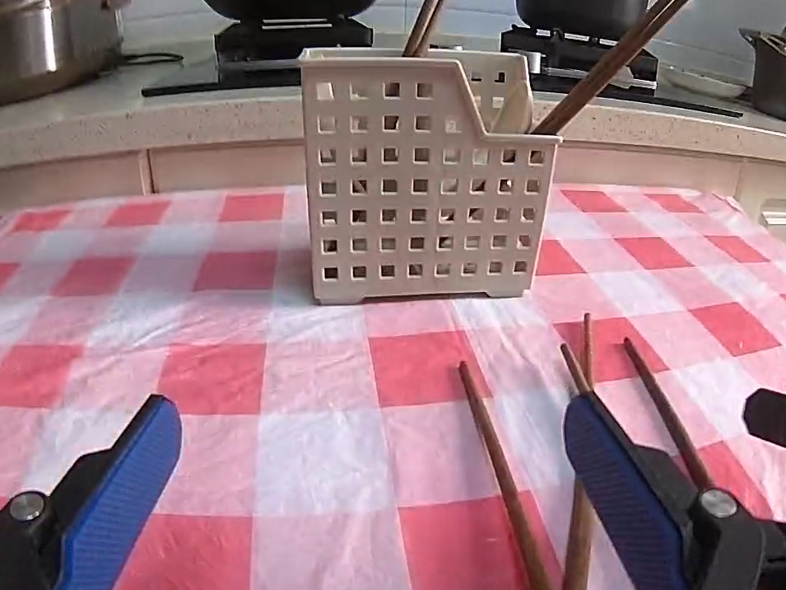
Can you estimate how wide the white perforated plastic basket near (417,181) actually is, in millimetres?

142

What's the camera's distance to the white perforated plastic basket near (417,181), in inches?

11.2

